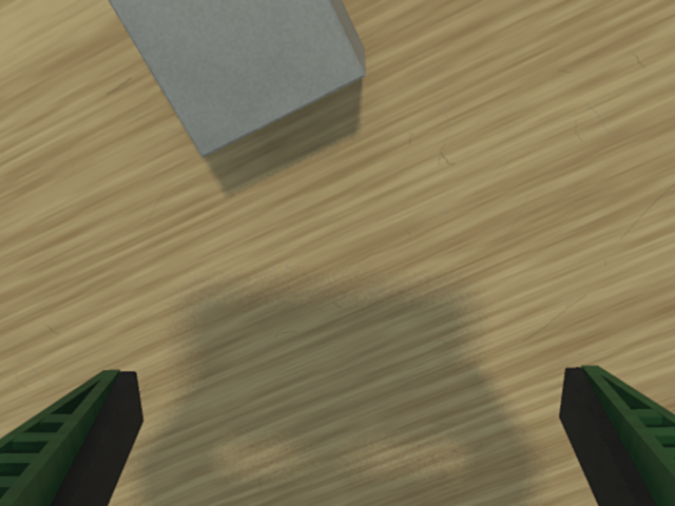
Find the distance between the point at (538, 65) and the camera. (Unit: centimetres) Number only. 17.1
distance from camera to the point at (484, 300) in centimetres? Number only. 19.7
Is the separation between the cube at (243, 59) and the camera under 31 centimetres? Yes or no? Yes.
